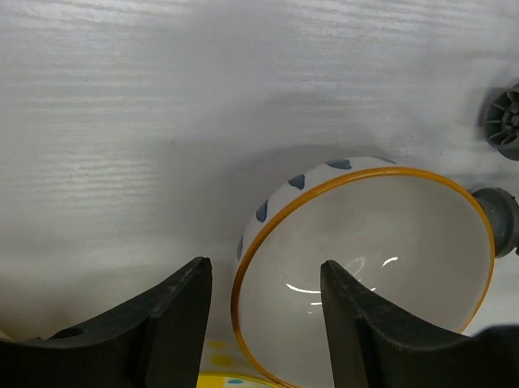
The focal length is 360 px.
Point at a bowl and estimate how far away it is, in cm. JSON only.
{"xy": [404, 228], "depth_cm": 19.6}
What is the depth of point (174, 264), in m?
0.180
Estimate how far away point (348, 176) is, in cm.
12.2
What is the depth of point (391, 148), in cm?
17.4
